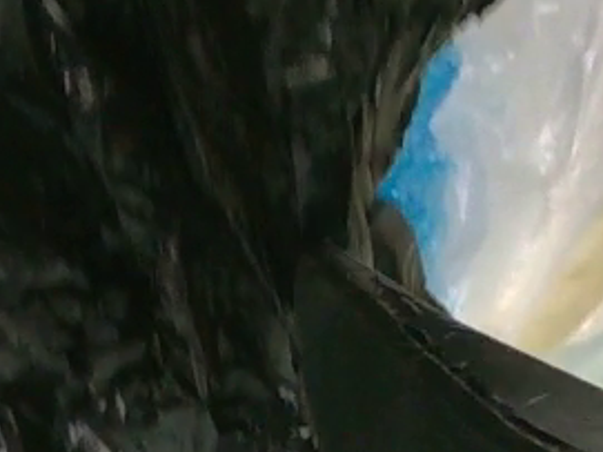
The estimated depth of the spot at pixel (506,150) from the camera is 353 millimetres.
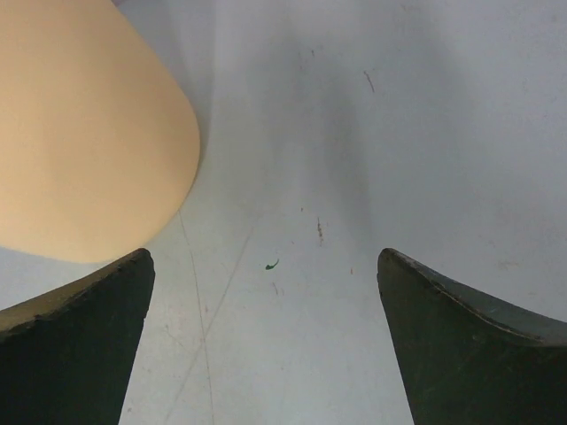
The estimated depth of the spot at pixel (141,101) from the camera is 275 millimetres.
